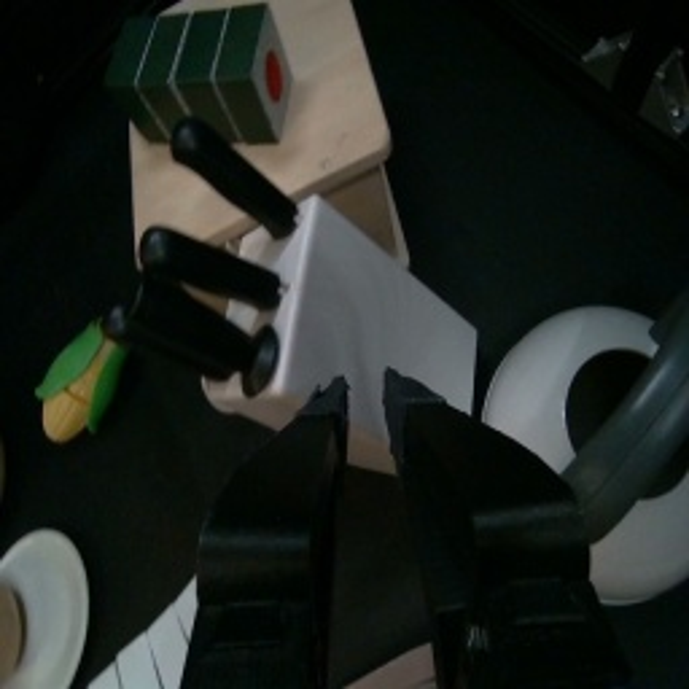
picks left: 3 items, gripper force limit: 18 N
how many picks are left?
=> There are 3 items left to pick.
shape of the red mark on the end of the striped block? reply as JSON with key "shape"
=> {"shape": "oval"}
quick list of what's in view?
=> A knife block with black-handled knives, a toy corn cob, a green block with white lines, a light wooden piece, a white plate, a round white object with a dark grey handle, and black gripper jaws.
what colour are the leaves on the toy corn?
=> Bright green
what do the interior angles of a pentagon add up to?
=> 540 degrees
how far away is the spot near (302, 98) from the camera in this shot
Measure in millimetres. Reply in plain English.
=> Roughly 235mm.
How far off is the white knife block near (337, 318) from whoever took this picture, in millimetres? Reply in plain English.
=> That's 189mm.
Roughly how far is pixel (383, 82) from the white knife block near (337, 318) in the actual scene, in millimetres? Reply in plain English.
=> Roughly 257mm.
